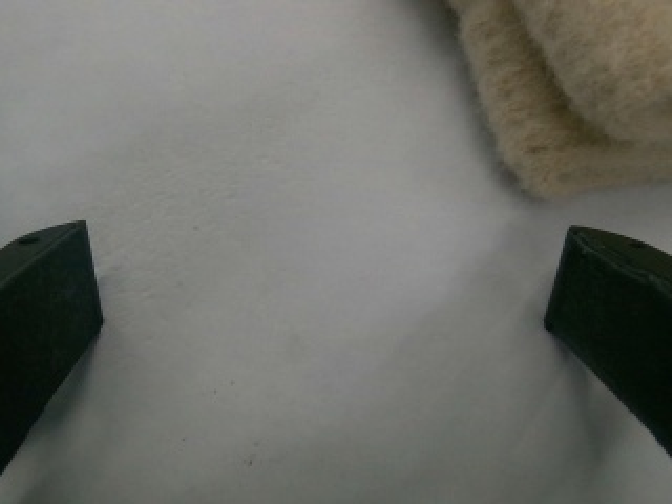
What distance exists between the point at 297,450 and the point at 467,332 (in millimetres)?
43

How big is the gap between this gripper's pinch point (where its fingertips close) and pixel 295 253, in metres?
0.009

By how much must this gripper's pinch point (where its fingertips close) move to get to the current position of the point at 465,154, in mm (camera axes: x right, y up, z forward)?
(37, 20, 10)

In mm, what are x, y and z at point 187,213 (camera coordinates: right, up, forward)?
(-34, 9, 103)

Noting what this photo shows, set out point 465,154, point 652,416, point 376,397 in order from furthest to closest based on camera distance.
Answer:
point 465,154 → point 376,397 → point 652,416

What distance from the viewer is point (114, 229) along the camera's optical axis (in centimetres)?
9.9

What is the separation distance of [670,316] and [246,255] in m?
0.074

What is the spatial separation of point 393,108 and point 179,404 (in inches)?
3.48

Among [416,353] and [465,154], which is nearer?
[416,353]

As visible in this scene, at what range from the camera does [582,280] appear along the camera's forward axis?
82 mm

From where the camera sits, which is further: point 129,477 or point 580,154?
point 580,154

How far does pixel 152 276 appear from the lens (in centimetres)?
9.6

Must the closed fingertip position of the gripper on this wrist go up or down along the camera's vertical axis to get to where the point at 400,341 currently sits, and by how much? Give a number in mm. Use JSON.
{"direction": "down", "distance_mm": 23}

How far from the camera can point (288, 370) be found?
0.091 metres

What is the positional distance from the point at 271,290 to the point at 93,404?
42 millimetres

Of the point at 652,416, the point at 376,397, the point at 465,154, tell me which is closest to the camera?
the point at 652,416

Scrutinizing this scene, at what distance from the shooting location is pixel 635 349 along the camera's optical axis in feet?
0.235

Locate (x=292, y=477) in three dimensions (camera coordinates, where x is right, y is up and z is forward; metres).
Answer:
(-0.008, -0.042, 0.084)

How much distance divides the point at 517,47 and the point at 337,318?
7.3 cm

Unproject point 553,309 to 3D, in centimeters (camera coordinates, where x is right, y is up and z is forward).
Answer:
(4.4, -1.2, 9.7)

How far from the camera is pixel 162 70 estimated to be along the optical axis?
0.118 m

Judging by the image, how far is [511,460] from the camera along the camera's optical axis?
0.294 ft

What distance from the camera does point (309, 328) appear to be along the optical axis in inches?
3.75

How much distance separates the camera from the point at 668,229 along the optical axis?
0.115m

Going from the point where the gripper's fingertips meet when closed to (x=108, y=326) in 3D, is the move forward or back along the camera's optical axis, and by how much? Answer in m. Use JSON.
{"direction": "back", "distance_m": 0.017}

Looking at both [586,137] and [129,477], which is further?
[586,137]

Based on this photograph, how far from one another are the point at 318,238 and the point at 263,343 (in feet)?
0.087
